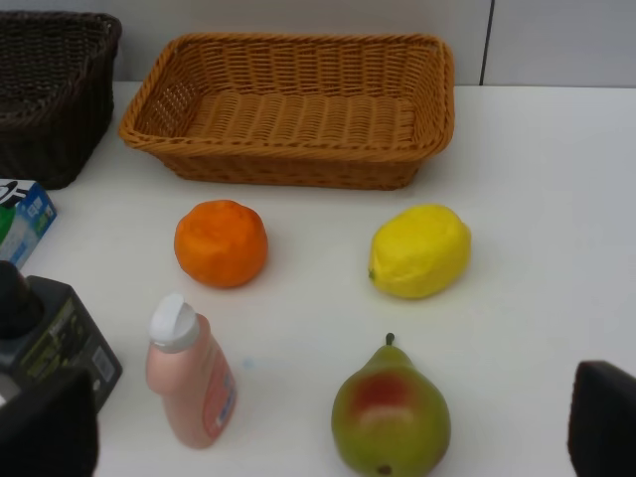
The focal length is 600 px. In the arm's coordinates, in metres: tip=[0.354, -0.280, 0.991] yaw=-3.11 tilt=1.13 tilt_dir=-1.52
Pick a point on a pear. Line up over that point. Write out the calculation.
Pear: at (390, 417)
Going straight down, the gripper lands: below the image
Offset right in the image ~ 0.026 m
Offset up in the image ~ 0.097 m
Image right, in the arm's axes = (cos(yaw), sin(yaw)) = (cos(-3.11), sin(-3.11)) = (-1.000, -0.032)
Image up, in the arm's axes = (-sin(yaw), cos(yaw)) = (0.032, -1.000)
Move = offset right * image right + offset up * image up = 0.026 * (-1.000, -0.032) + 0.097 * (0.032, -1.000) = (-0.023, -0.098) m
Goal = tip + move = (0.354, -0.280) + (-0.023, -0.098) = (0.331, -0.378) m
Length of the move = sqrt((-0.023)**2 + (-0.098)**2) = 0.101 m
Lined up already (within 0.02 m)? 0.101 >= 0.02, so no
